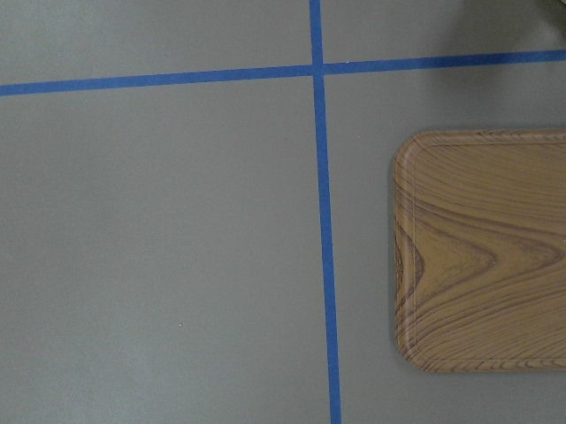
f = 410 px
(1) What's the distance from my viewpoint to the surface at (x=210, y=139)?
Solution: ~383 millimetres
(2) what depth is the surface at (x=314, y=132) at
Solution: ~379 millimetres
(3) Need depth of the surface at (x=378, y=271) from the camera.
Solution: ~382 millimetres
(4) What is the depth value of the surface at (x=524, y=314)?
Solution: ~362 millimetres
(5) I want to know how far the surface at (x=141, y=40) is from the camera.
Solution: ~381 millimetres
